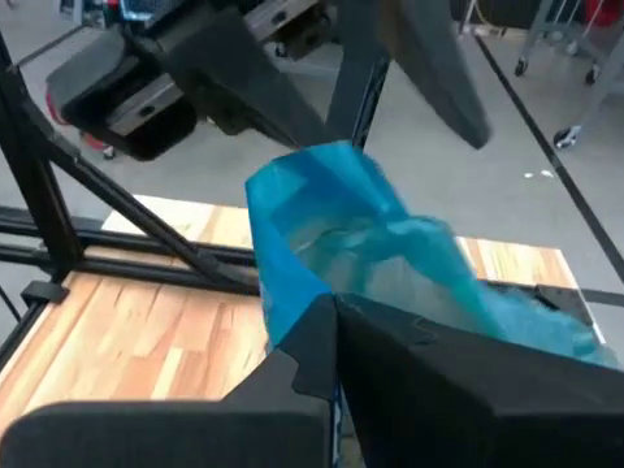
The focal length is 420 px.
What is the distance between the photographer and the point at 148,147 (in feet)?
0.584

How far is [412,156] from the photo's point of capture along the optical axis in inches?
95.44

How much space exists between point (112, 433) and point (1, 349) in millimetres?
606

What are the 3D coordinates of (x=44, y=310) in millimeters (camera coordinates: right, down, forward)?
(-362, 103, 547)

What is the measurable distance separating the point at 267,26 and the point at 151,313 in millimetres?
489

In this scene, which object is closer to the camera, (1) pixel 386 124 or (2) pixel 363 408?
(2) pixel 363 408

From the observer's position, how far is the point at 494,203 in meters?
2.163

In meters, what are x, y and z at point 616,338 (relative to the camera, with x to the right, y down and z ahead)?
(1.127, 0.388, 1.595)

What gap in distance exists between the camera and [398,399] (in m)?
0.066

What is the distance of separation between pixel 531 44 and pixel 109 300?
3981 mm

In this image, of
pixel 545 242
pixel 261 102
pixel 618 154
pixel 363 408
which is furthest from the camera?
pixel 618 154

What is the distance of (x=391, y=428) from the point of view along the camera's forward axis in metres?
0.069

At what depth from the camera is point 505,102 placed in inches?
121.30

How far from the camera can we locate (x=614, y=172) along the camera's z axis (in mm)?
2490

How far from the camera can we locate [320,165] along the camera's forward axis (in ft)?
0.451

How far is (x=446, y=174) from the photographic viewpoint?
231.8cm

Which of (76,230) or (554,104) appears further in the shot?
(554,104)

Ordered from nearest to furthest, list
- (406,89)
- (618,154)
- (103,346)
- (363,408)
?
(363,408) < (103,346) < (618,154) < (406,89)

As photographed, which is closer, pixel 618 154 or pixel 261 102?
pixel 261 102

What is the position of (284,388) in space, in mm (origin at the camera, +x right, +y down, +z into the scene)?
(-4, 21, 56)

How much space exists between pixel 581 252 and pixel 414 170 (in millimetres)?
875

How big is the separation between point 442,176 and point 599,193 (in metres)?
0.848

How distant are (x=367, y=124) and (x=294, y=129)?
1.086ft
